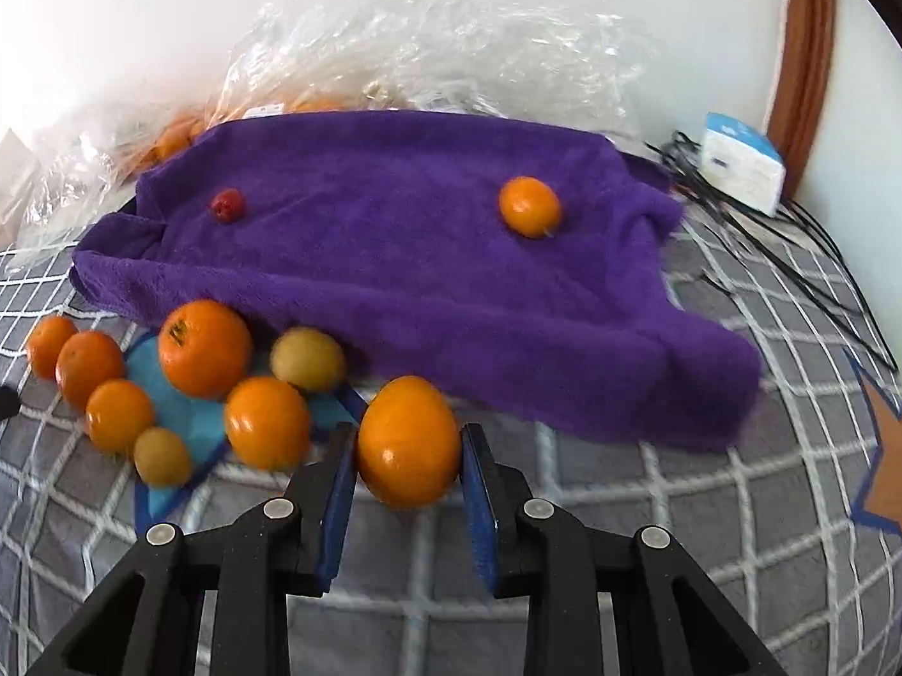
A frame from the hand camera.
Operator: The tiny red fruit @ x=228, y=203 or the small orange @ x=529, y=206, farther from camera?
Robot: The tiny red fruit, it's more distant.
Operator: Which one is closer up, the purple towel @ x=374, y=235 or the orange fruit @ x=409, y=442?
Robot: the orange fruit
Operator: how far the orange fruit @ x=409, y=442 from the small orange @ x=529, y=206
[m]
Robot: Around 0.145 m, point to point.
